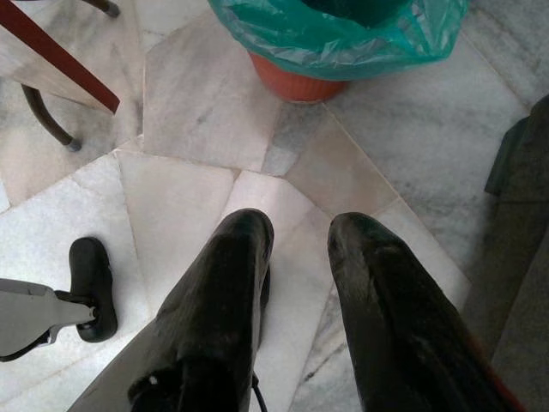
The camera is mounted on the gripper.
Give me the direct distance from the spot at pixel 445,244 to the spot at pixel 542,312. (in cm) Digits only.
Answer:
29.0
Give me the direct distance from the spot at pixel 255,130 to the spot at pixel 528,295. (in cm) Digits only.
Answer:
47.7
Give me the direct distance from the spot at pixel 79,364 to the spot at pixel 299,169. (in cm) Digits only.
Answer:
54.1
